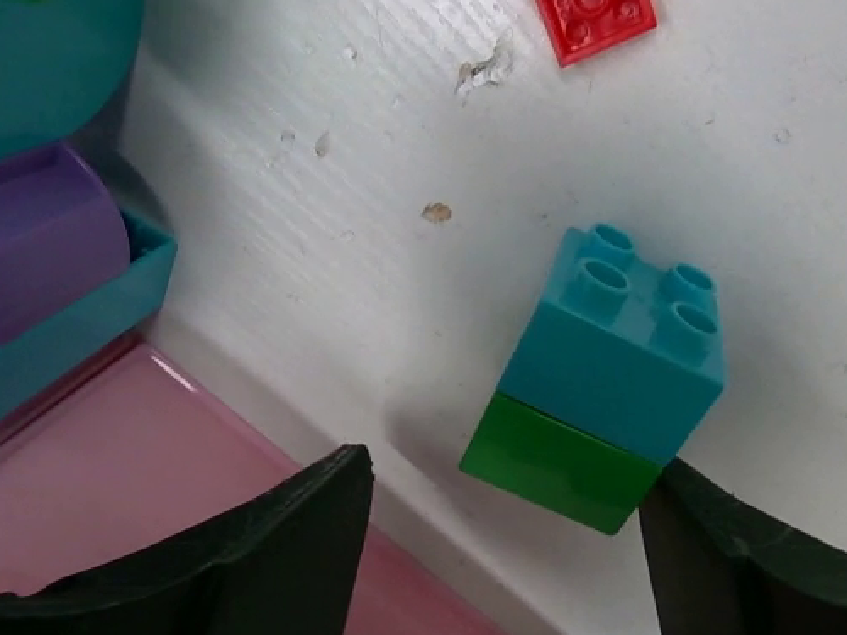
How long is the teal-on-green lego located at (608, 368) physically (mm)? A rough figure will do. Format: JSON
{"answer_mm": 49}
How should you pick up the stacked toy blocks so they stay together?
Grip them firmly but gently by their flat sides and lift without twisting, so the two blocks don't come apart.
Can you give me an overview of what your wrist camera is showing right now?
I see a worn, whitish surface with a teal block stacked on a green one near the dark tips of my gripper. A small red studded brick sits at the top edge. On the left are teal and purple objects, with a pink, smooth-surfaced object below them.
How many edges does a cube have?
Twelve edges
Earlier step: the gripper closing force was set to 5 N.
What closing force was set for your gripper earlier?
5 N
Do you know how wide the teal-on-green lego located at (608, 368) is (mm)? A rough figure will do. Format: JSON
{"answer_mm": 32}
